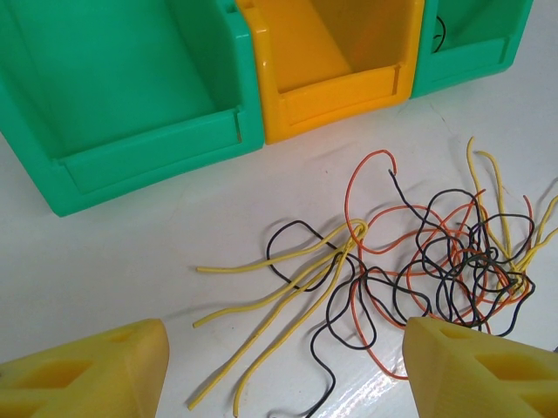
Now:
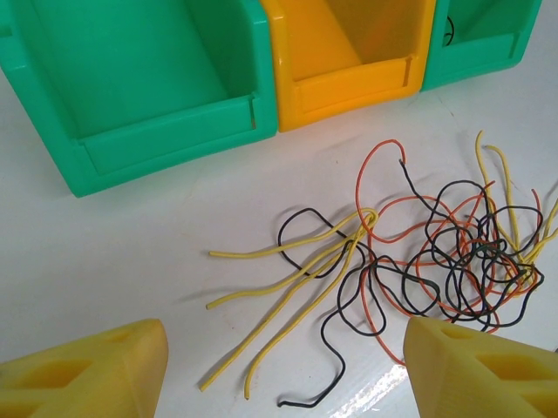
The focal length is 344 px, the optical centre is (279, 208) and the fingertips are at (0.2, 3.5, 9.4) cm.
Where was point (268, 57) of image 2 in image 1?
[251, 70]
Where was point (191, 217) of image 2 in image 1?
[178, 232]
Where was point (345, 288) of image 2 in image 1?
[335, 301]
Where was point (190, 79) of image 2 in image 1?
[176, 91]
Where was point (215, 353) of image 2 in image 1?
[204, 370]
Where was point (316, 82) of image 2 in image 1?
[302, 93]
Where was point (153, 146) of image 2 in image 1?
[136, 164]
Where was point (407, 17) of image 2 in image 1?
[395, 25]
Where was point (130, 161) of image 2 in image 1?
[113, 179]
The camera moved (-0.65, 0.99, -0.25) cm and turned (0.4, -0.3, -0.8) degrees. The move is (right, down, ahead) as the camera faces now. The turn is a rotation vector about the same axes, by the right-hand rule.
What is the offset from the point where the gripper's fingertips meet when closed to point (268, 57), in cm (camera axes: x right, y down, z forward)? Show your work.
In image 1: (251, 70)
Lens distortion: small, but the parallax is too slight for a reliable depth
Estimated depth ~ 18.5 cm
Right of the camera = (x - centre x) * depth / focal length = (268 - 279) * 18.5 / 344 = -0.6 cm
Down from the camera = (y - centre y) * depth / focal length = (57 - 208) * 18.5 / 344 = -8.1 cm
Offset = (right, down, depth) - fingertips = (-0.6, -8.1, 18.5) - (0.2, 3.5, 9.4) = (-0.8, -11.6, 9.1) cm
Would the fingertips close on that exact spot? no
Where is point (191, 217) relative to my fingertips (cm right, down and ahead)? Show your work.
In image 1: (178, 232)
Lens distortion: small
Without the rotation = (178, 232) rotated by (-0.4, 0.3, 0.8) degrees = (180, 233)
Parallax in y = 233 - 217 = 16 px
Pixels from centre = 233 - 208 = 25 px
Depth = (focal length * move down - pixels from centre * move ahead) / parallax = (344 * 0.99 - 25 * (-0.25)) / 16 = (340.56 - (-6.25)) / 16 = 346.81 / 16 = 21.7 cm
Right of the camera = (x - centre x) * depth / focal length = (191 - 279) * 21.7 / 344 = -5.6 cm
Down from the camera = (y - centre y) * depth / focal length = (217 - 208) * 21.7 / 344 = 0.6 cm
Offset = (right, down, depth) - fingertips = (-5.6, 0.6, 21.7) - (0.2, 3.5, 9.4) = (-5.8, -2.9, 12.3) cm
Would the fingertips close on that exact spot? no
